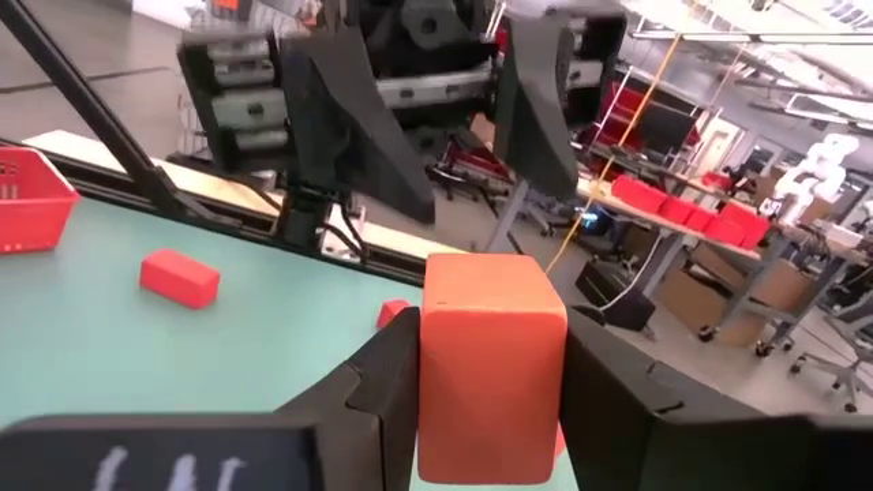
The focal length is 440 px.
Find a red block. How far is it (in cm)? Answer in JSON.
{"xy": [180, 278], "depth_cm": 38.2}
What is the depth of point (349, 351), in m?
0.414
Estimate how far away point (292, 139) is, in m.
0.192
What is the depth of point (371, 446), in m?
0.057
